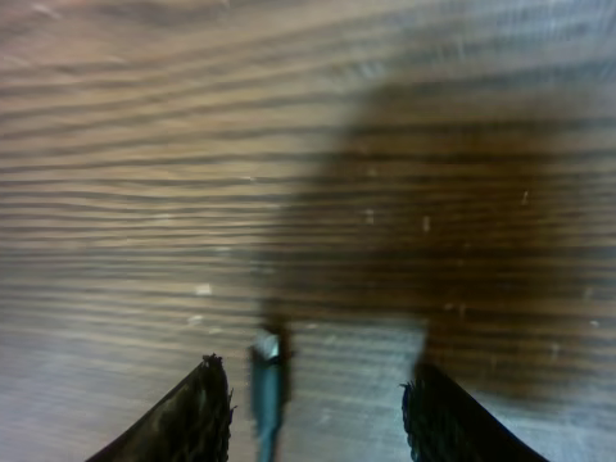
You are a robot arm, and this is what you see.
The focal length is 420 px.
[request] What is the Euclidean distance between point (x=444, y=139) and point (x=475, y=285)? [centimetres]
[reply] 3.4
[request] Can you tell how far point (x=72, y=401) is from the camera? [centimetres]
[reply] 15.5
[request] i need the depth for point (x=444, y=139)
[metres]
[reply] 0.089
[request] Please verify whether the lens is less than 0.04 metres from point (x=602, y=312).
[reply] No
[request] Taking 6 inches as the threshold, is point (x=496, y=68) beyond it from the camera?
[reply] No
